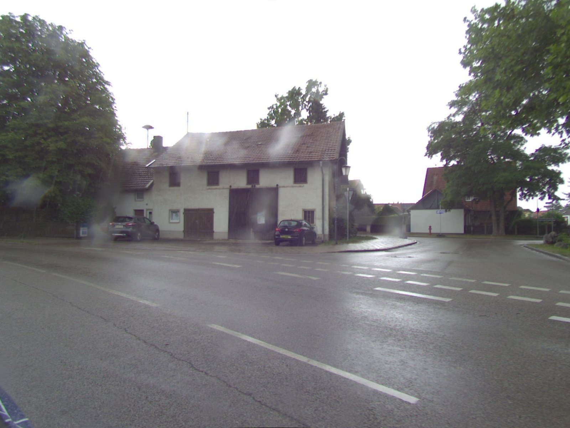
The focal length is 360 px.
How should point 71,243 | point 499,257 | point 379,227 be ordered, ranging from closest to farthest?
1. point 499,257
2. point 71,243
3. point 379,227

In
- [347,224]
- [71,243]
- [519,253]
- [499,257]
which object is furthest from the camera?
[347,224]

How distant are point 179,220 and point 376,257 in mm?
16772

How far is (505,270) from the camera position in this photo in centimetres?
1014

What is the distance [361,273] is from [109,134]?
21.1 m

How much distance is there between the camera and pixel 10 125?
2009 centimetres

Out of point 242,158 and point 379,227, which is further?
point 379,227

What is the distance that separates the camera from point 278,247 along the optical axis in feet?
62.6

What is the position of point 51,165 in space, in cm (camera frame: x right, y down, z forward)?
(-1490, -303, 2224)

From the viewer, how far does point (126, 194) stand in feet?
89.6

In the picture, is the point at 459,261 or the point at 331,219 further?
the point at 331,219

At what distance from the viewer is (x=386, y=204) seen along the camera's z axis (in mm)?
71974

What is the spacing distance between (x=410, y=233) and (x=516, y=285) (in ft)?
119

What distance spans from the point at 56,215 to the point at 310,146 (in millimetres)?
17820

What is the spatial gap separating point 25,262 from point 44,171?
17.2 meters

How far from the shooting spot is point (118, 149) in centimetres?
2749

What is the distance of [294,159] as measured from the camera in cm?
2350

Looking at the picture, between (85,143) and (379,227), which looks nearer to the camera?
(85,143)

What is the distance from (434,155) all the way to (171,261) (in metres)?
30.8

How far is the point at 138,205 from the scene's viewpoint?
2704 centimetres

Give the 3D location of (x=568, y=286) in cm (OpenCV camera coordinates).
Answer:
(585, 145, 753)

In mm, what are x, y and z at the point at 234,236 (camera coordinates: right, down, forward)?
(-3540, 1516, 24984)

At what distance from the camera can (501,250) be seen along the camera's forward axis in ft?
57.0
